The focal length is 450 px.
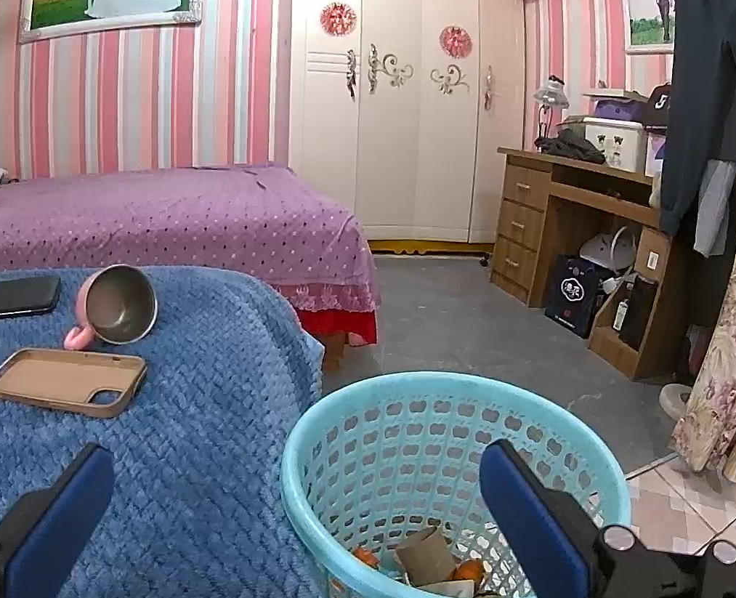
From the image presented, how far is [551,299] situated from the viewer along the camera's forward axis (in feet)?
6.58

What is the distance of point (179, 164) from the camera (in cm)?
274.5

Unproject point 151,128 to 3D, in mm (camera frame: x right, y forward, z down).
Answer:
(-1411, 2599, -1173)

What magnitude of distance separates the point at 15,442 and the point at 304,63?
2.45m

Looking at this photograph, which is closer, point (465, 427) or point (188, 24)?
point (465, 427)

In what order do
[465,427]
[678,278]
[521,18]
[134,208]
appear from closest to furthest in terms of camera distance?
[465,427] → [134,208] → [678,278] → [521,18]

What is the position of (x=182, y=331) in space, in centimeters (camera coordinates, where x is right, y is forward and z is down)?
(-18.0, 40.9, 3.2)

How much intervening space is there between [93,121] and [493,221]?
9.184 feet

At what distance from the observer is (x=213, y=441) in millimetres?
280

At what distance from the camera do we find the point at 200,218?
108.2 cm

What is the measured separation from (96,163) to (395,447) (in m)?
3.02

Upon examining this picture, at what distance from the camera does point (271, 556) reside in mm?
204

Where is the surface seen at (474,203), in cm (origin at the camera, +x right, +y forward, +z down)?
(70.2, 282.5, -61.9)

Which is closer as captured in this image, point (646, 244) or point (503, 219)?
point (646, 244)

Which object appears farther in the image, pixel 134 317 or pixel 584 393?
pixel 584 393

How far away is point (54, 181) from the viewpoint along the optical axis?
191.5cm

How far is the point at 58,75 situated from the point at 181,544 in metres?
3.27

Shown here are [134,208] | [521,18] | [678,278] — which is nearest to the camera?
[134,208]

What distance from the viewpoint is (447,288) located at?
7.435 feet

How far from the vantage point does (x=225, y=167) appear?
254.2 cm

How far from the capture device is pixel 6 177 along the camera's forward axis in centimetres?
220.5

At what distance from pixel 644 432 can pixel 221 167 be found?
2.53 metres

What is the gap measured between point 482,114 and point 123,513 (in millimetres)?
2915
